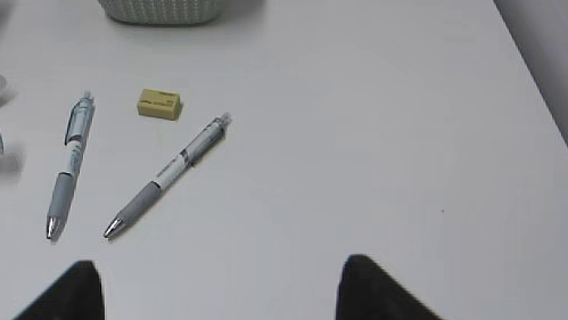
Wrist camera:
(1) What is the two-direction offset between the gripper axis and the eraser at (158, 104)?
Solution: left 4.6 cm; down 5.7 cm
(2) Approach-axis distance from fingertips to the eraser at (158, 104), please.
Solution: roughly 34.9 cm
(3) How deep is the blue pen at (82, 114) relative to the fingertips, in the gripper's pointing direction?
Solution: roughly 34.4 cm
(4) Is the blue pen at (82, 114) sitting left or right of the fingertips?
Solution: left
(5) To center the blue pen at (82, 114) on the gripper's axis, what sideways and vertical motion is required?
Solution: left 10.8 cm; down 6.4 cm
